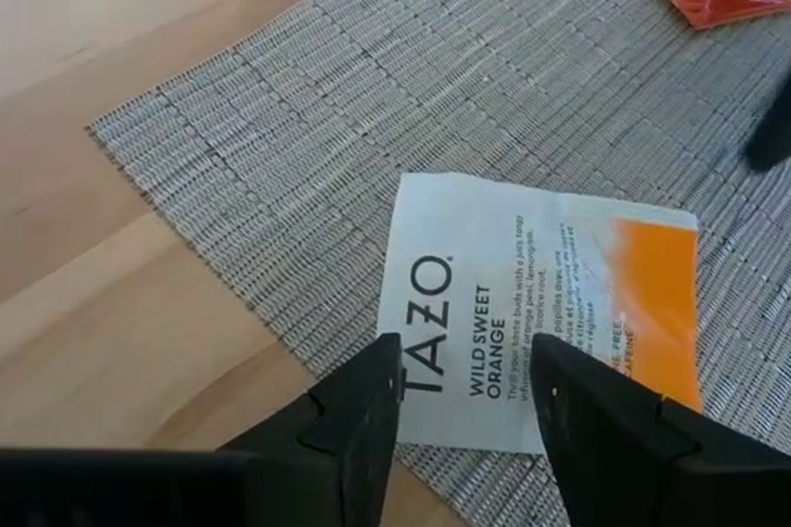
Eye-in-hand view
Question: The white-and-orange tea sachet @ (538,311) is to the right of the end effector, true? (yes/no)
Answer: yes

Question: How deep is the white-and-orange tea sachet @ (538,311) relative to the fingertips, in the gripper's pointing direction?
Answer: 1.9 cm

